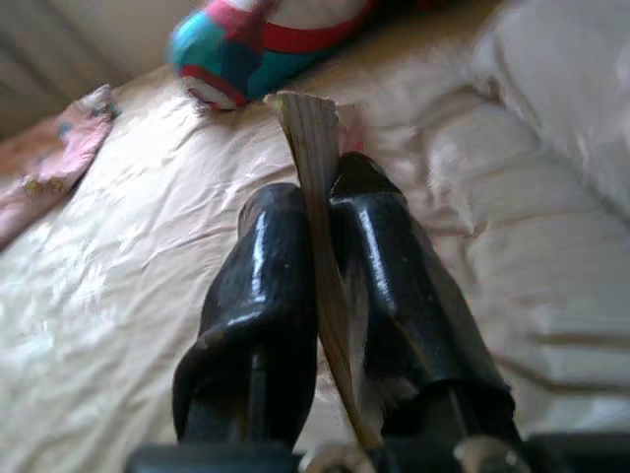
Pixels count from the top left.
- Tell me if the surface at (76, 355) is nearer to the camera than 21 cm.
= no
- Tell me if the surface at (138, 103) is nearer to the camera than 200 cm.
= yes
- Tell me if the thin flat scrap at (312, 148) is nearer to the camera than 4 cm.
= no
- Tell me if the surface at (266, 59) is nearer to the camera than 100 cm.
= yes
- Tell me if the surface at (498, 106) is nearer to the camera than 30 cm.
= no
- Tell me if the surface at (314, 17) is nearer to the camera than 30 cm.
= no
